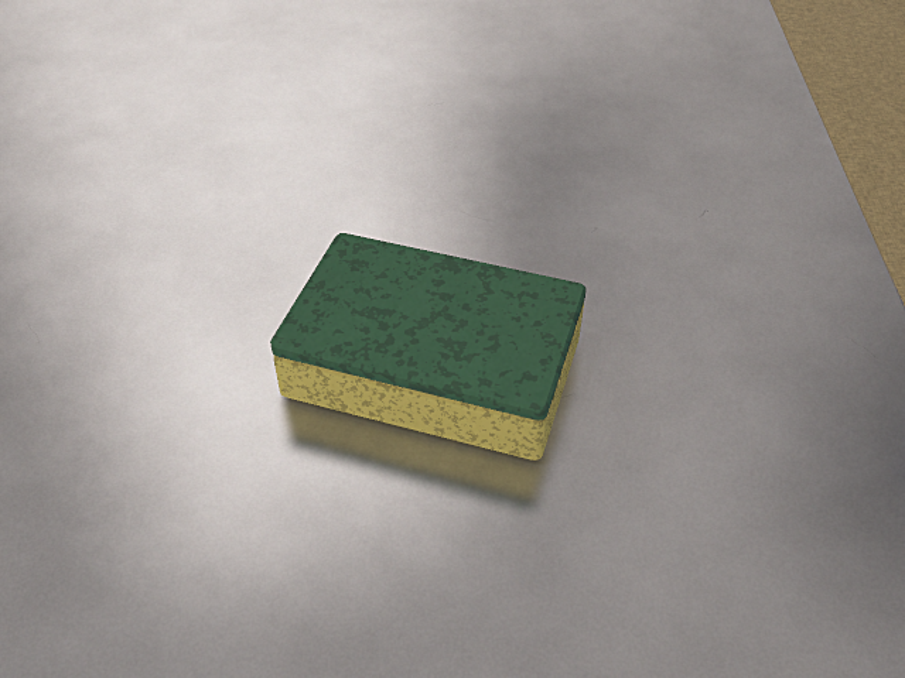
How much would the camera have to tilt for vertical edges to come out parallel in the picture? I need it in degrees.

46

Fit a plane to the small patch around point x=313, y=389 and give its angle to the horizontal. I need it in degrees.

90

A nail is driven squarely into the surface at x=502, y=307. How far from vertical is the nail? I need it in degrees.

0

